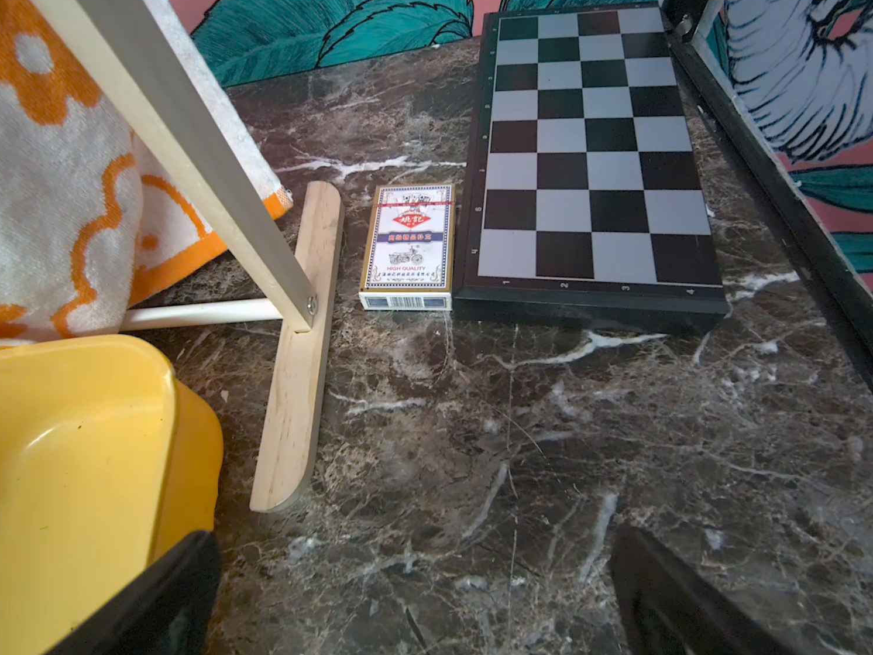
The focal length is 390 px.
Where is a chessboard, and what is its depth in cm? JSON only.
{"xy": [584, 233], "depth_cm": 23.4}
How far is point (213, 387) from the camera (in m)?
0.26
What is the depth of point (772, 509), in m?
0.19
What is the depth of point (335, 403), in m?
0.24
